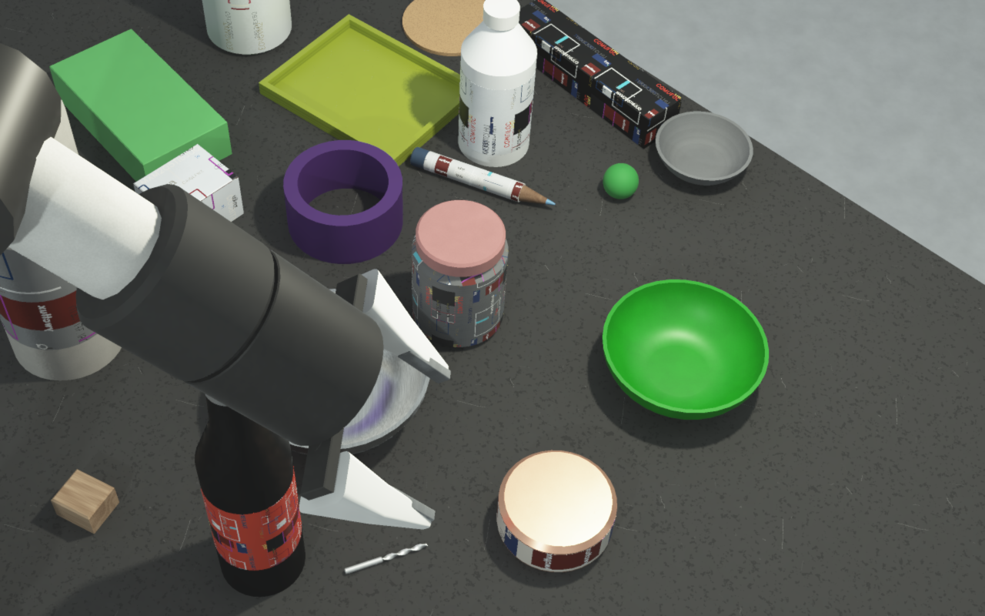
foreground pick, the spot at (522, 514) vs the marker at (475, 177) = The spot at (522, 514)
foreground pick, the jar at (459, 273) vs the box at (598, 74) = The jar
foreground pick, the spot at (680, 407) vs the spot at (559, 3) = The spot at (680, 407)
